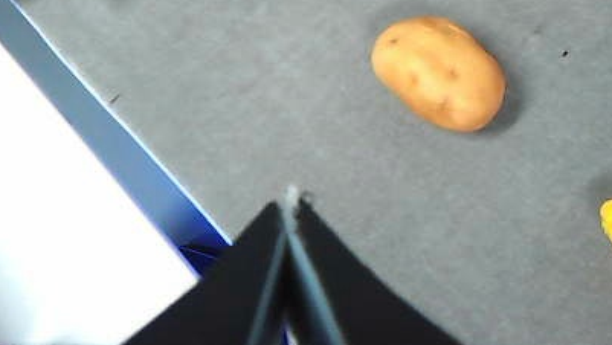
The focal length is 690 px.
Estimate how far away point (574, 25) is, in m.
0.479
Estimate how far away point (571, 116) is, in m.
0.456
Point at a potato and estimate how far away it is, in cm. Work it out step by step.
Pixel: (428, 60)
Edge pixels: (391, 25), (490, 118)
Apparent size = sqrt((490 - 391)^2 + (118 - 25)^2) = 136 px
True size: about 8.8 cm
Distance = focal length * true size / apparent size = 690 * 8.8 / 136 = 44.6 cm
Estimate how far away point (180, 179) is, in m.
0.488
